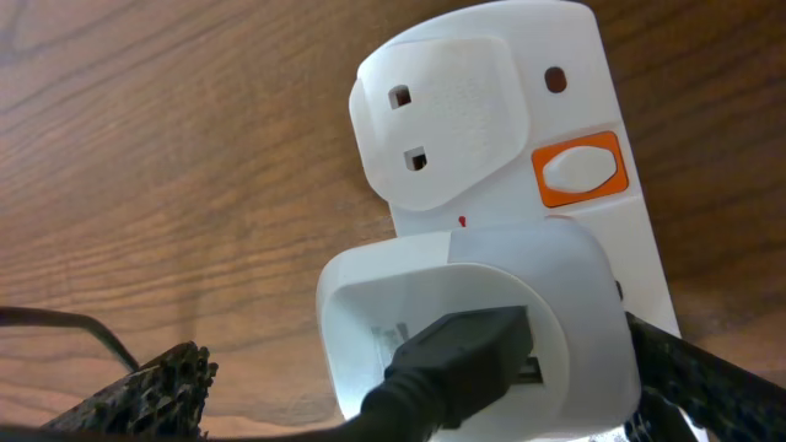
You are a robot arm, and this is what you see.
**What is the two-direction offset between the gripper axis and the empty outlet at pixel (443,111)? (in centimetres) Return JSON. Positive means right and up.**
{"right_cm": 1.5, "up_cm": 5.3}

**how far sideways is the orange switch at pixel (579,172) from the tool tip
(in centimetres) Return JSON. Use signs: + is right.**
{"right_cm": 4.8}

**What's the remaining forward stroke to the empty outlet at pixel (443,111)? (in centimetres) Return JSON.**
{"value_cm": 3.9}

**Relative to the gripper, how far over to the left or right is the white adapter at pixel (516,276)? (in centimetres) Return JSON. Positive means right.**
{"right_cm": 2.4}

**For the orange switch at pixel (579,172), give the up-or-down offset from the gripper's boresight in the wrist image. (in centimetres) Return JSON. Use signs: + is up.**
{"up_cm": 4.0}

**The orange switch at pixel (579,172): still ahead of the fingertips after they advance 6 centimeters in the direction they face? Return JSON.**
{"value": false}

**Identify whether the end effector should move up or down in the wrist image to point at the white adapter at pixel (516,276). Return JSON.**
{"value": "up"}

